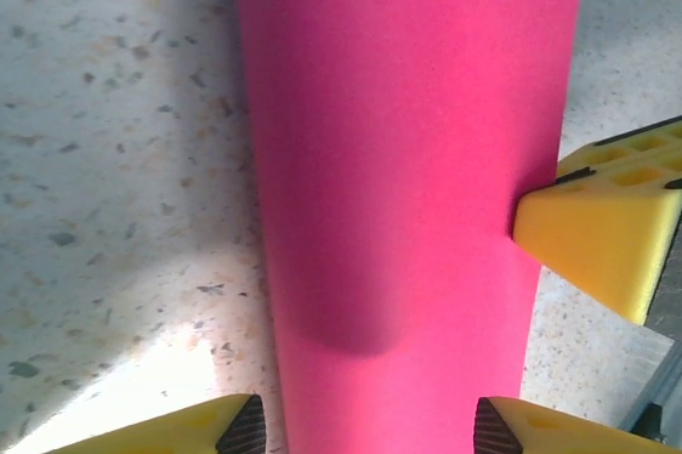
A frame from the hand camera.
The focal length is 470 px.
> How much more must the gripper move forward for its fingers to be level with the paper seen at 399,197? I need it in cm. Roughly is fine.
Around 3 cm
> how far should the hand go to the side and up or down to be in front of the paper seen at 399,197
I need it in cm. Roughly is fine.
Right 1 cm, up 3 cm
